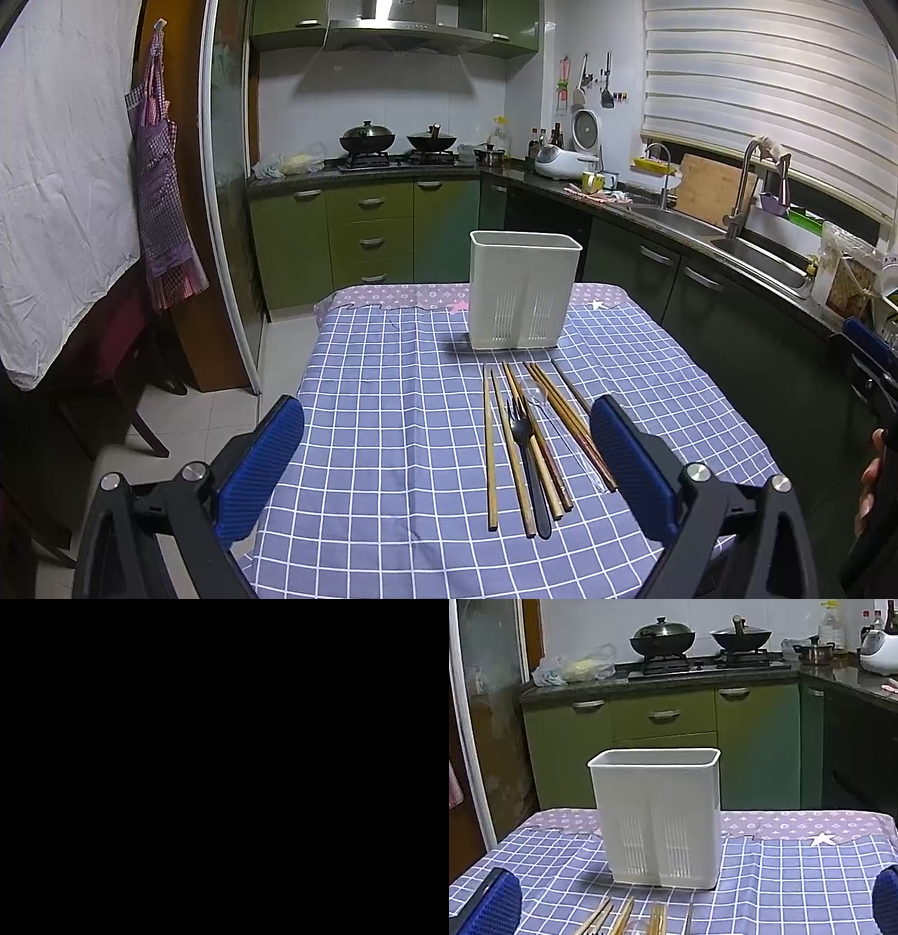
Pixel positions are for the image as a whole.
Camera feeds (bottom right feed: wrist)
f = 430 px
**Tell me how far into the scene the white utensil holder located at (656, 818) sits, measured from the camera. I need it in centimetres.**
47.7

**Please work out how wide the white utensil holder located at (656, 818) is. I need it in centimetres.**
14.4

